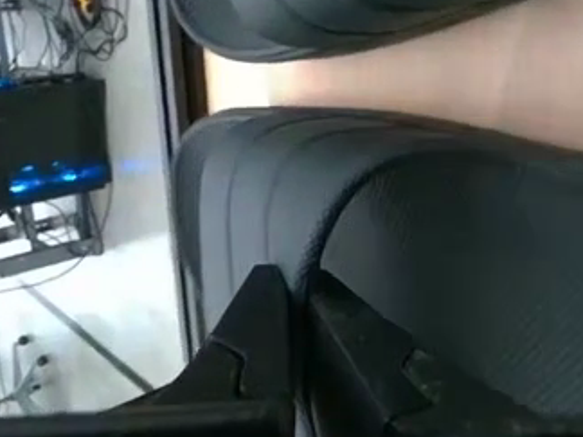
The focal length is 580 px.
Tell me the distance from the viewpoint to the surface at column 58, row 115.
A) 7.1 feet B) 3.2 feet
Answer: A
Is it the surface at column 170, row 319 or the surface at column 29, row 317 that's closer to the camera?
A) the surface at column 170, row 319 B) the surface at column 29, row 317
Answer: A
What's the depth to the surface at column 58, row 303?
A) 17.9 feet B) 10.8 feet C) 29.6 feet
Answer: B
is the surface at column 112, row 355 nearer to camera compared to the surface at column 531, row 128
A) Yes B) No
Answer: B
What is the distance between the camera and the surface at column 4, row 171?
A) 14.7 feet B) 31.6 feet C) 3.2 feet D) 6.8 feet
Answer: D
